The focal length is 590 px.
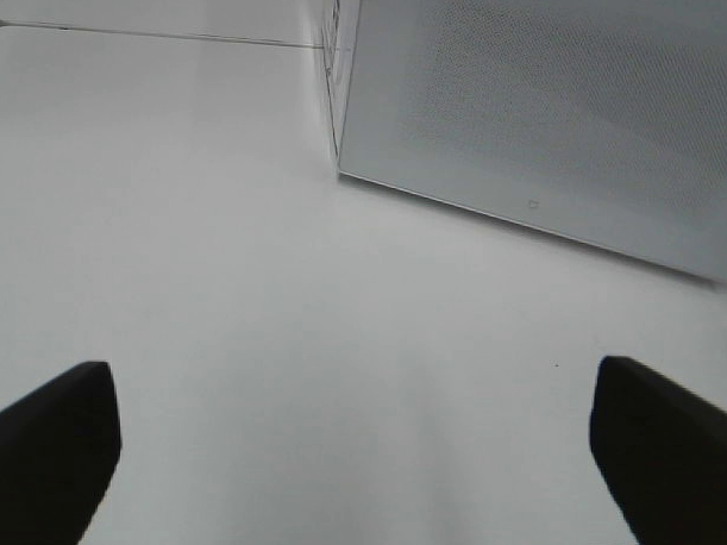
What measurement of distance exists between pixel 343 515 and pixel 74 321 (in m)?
0.225

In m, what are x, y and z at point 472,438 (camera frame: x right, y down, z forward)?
(0.072, 0.108, 0.392)

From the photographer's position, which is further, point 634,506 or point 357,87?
point 357,87

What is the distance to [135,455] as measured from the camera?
1.170ft

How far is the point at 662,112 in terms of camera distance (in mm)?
409

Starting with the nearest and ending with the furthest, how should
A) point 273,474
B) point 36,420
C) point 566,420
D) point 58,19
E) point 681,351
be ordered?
point 36,420 < point 273,474 < point 566,420 < point 681,351 < point 58,19

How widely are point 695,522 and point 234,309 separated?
1.214ft

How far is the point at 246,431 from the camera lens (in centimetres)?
37.5

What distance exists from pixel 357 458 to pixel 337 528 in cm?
4.3

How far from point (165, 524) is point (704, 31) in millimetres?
434

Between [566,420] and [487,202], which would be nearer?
[566,420]

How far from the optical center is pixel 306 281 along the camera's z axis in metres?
0.458

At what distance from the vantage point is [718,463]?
0.087m

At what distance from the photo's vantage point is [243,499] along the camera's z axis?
0.349 meters

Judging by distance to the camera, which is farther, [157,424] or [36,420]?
[157,424]

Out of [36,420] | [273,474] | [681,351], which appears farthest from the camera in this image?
[681,351]

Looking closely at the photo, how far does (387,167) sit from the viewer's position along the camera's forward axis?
0.500 metres

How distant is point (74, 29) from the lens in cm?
64.4

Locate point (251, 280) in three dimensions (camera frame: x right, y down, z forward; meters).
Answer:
(-0.086, 0.006, 0.451)

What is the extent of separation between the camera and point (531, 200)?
0.494m

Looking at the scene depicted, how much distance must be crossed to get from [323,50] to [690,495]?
2.158 feet

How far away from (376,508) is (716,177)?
338 mm

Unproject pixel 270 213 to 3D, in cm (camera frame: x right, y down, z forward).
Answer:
(-7.9, -5.0, 50.0)
